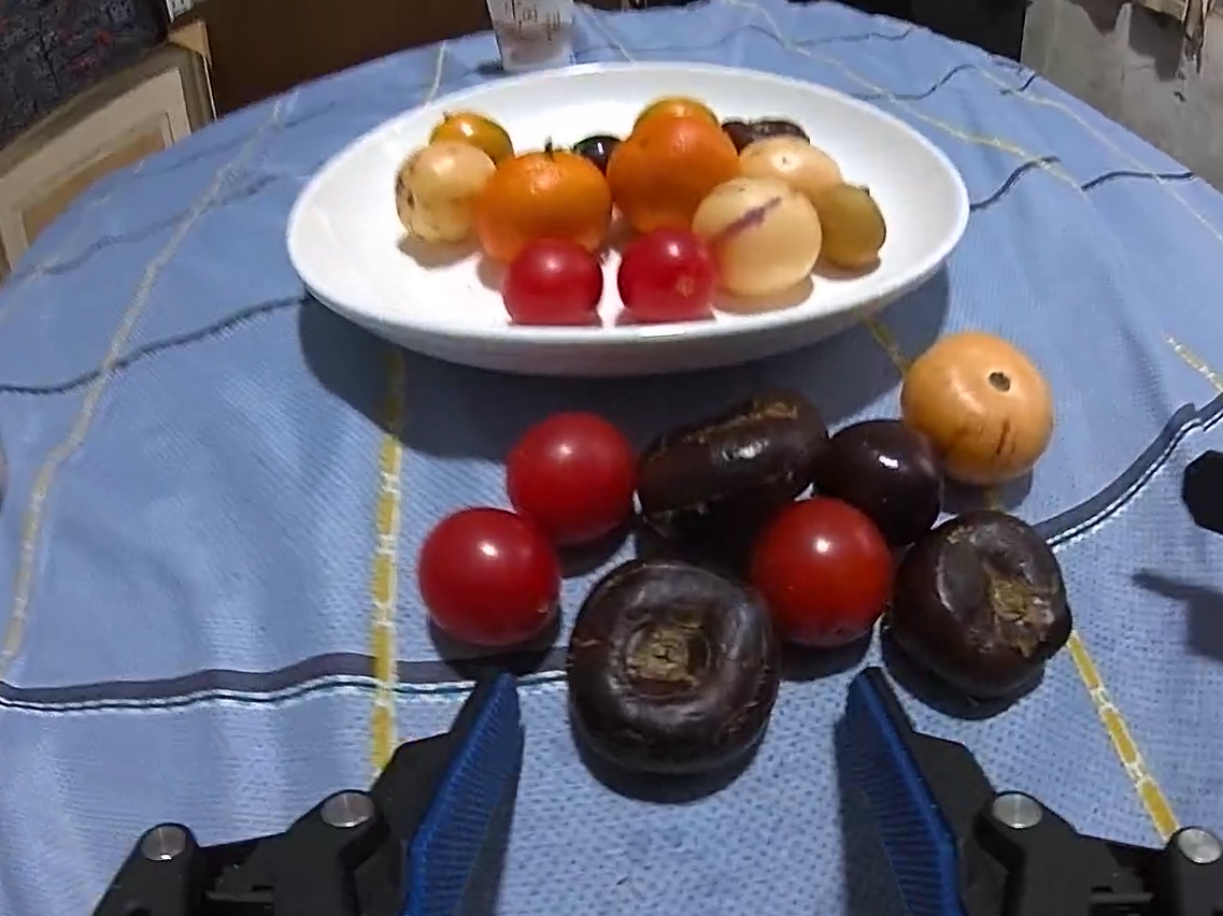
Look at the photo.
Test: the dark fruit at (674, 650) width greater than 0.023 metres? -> Yes.
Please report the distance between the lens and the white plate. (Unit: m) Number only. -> 0.211
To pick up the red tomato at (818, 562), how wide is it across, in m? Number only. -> 0.026
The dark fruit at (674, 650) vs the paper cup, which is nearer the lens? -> dark fruit
